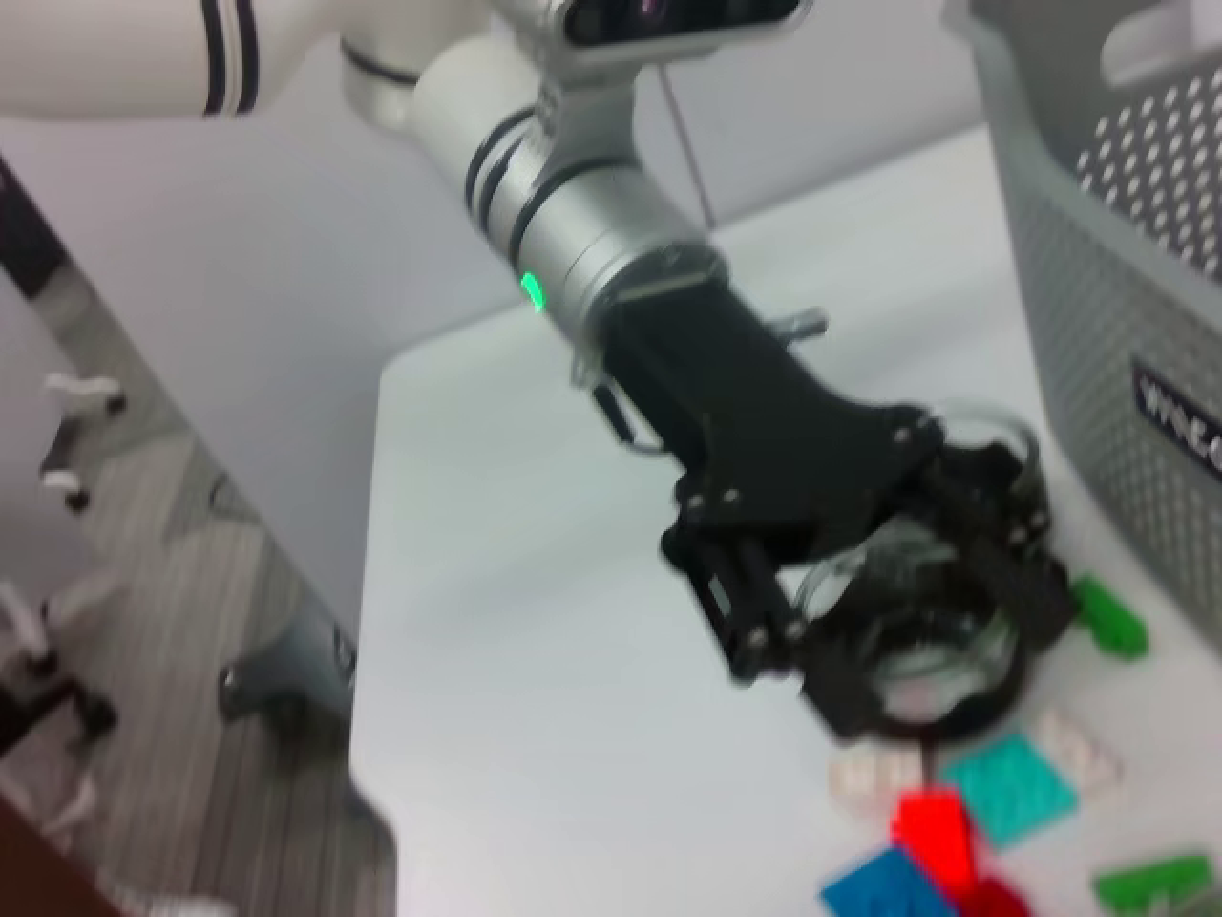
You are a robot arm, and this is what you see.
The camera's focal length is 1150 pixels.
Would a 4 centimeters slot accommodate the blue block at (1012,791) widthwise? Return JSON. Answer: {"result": true}
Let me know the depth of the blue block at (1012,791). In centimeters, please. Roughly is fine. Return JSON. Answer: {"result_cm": 37}
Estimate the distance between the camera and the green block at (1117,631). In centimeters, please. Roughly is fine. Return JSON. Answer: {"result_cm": 40}
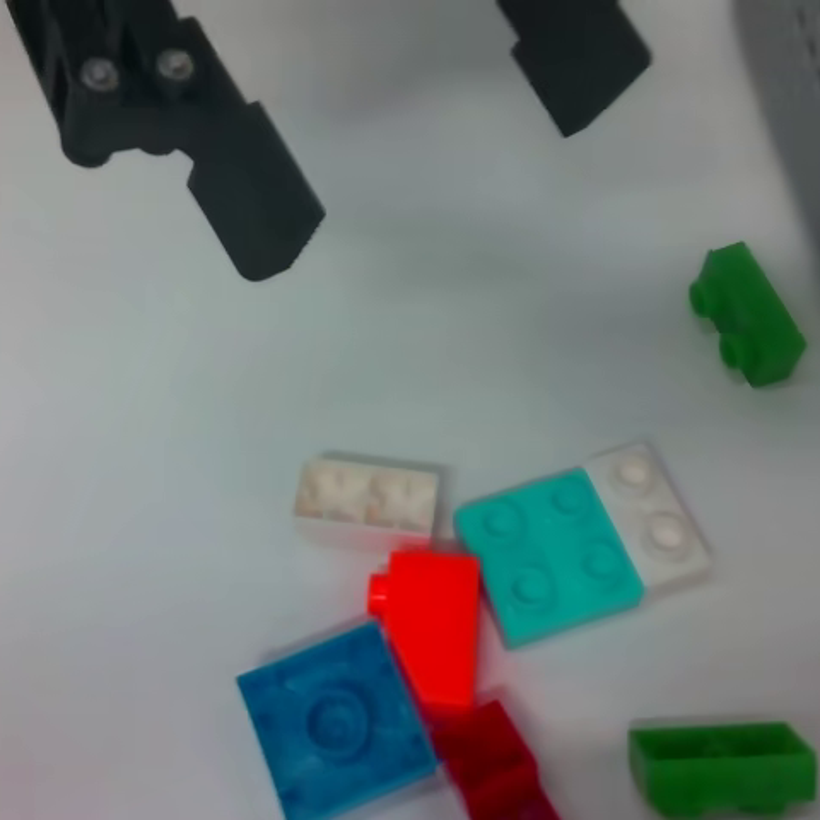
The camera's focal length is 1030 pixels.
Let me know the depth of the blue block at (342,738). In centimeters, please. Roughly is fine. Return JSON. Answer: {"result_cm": 21}
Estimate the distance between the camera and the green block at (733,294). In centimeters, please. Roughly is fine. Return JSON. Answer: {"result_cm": 24}
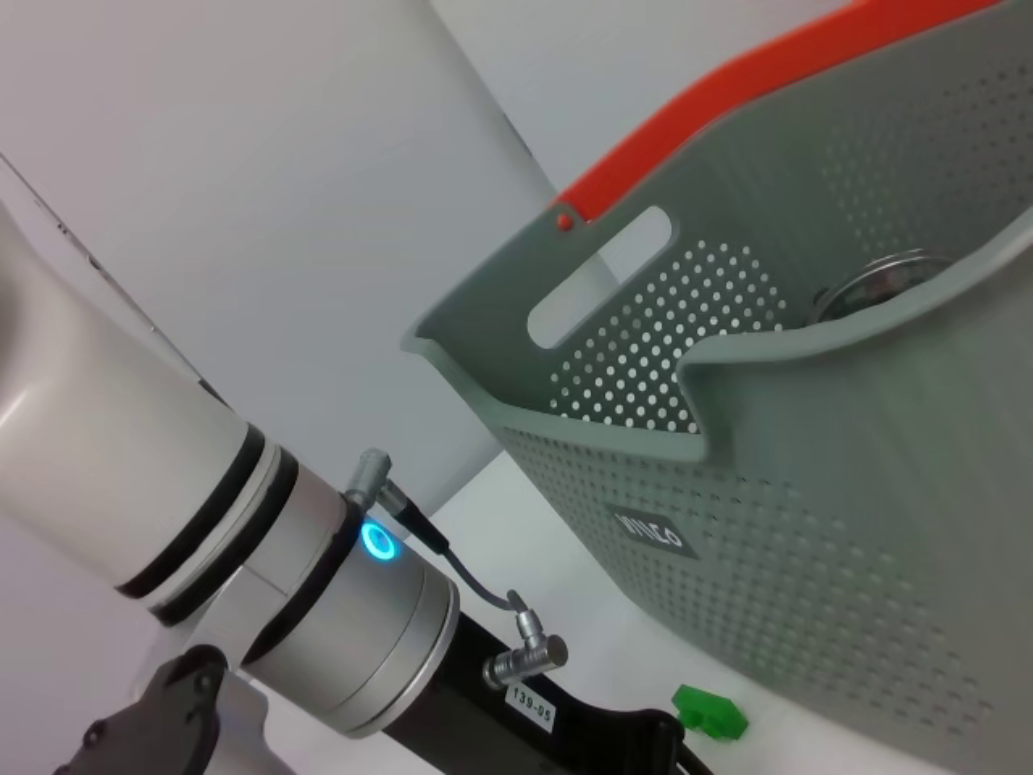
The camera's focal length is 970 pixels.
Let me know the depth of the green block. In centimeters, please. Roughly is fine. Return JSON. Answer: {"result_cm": 41}
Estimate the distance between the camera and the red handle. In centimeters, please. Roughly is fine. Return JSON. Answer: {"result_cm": 46}
